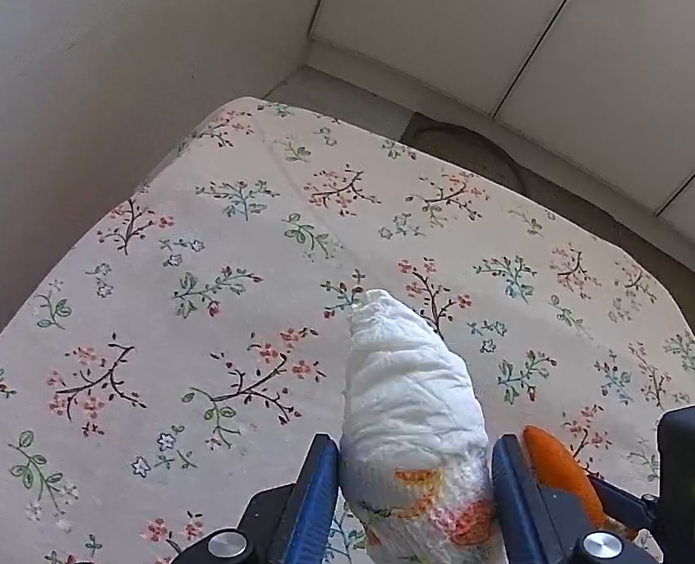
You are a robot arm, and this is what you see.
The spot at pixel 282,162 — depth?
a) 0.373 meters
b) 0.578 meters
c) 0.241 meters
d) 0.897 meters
a

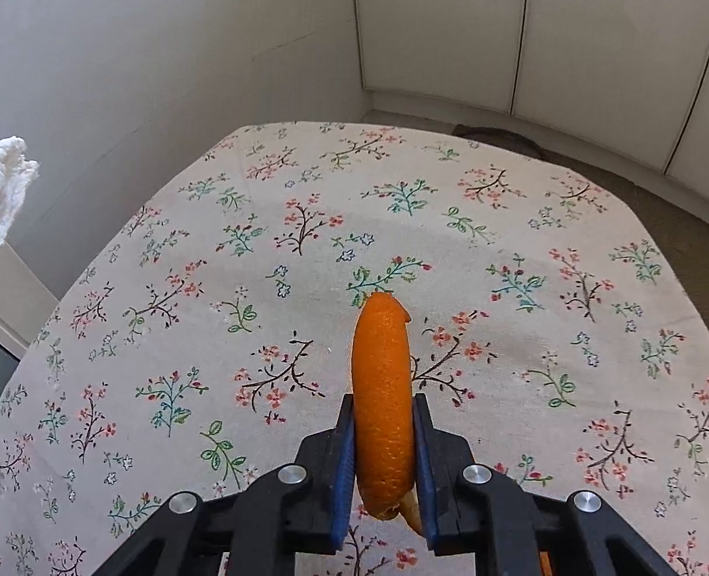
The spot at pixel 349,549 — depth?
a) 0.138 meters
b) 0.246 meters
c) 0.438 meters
a

